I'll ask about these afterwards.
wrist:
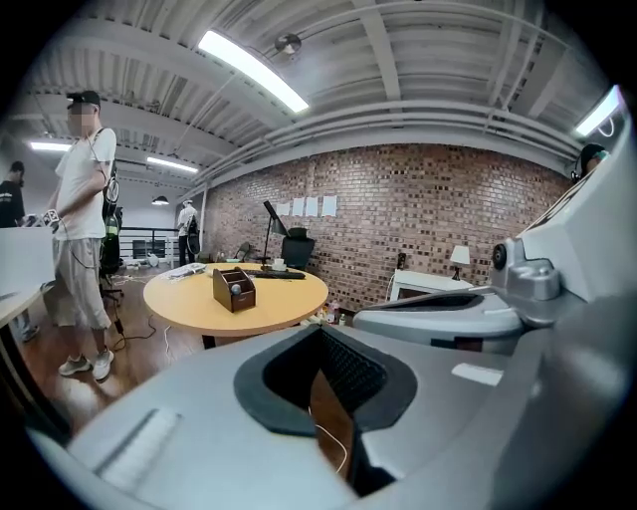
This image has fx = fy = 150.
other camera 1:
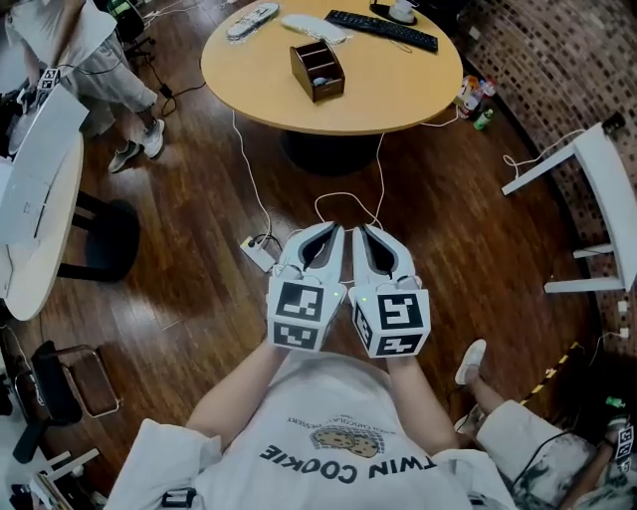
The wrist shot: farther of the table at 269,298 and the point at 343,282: point at 343,282
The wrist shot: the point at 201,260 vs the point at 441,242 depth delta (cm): 231
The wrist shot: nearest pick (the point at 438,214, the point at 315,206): point at 438,214
